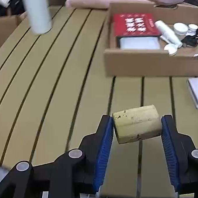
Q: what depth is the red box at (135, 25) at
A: I'd say 41.4 cm.
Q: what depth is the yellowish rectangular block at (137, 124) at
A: I'd say 11.8 cm.
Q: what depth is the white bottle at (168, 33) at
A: I'd say 40.1 cm.
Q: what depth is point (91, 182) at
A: I'd say 7.1 cm.
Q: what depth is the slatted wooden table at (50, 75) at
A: I'd say 38.4 cm.
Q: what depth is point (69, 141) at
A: I'd say 29.7 cm.
